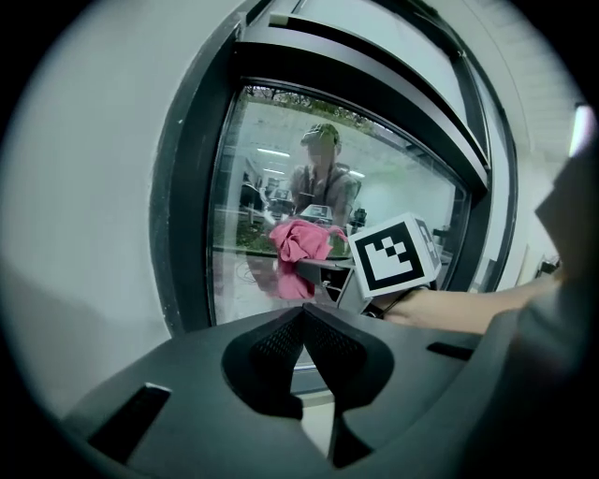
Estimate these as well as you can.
Give me the depth of pixel 304,264. Report lengths in m.
=> 0.202
distance camera pixel 209,306
Report lengths in m.
=> 0.246
Pixel 362,114: less than 0.5 m from camera? Yes or no?
=> yes
How far back from the lens is pixel 243,333 in m?
=> 0.061
Estimate how far from the lens pixel 408,312 is. Report lengths in m.
=> 0.114
Pixel 377,325 is how far from the camera in m?
=> 0.066
From the camera, how far is pixel 347,328 in m?
=> 0.067
